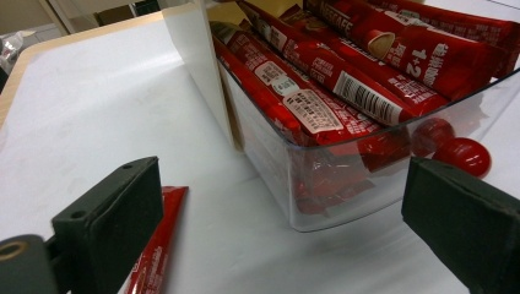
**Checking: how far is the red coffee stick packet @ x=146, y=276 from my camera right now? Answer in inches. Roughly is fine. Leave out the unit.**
5

